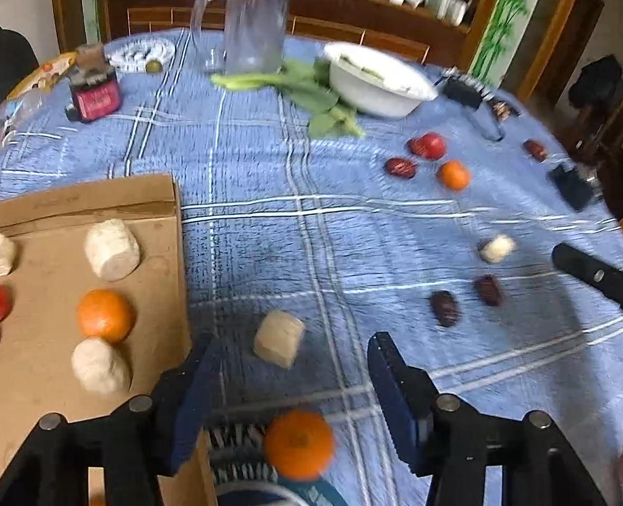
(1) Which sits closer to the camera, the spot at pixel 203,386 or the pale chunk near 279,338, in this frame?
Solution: The spot at pixel 203,386 is closer.
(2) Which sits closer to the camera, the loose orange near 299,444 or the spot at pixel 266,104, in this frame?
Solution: The loose orange near 299,444 is closer.
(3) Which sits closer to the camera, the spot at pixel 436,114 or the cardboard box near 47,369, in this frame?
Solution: The cardboard box near 47,369 is closer.
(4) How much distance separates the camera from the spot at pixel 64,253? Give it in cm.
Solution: Around 19.0 cm.
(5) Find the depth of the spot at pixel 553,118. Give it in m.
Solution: Somewhere near 3.044 m.
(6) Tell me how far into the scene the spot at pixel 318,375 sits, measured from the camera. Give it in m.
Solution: Its depth is about 0.183 m.
